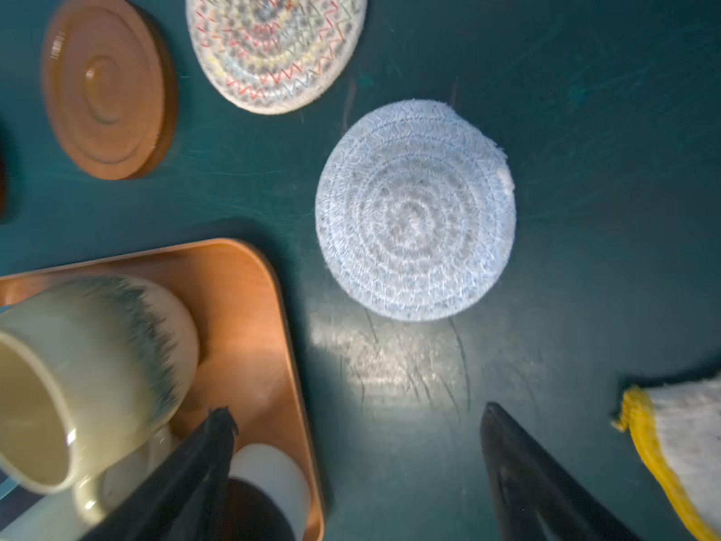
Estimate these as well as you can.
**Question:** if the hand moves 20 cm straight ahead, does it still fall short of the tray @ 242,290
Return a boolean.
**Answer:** False

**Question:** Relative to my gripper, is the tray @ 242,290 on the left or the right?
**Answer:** left

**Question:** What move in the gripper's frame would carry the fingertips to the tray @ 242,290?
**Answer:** Left 6.9 cm, then down 2.6 cm, then forward 10.9 cm

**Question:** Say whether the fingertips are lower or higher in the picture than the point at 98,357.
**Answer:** Lower

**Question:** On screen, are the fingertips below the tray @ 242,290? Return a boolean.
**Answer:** True

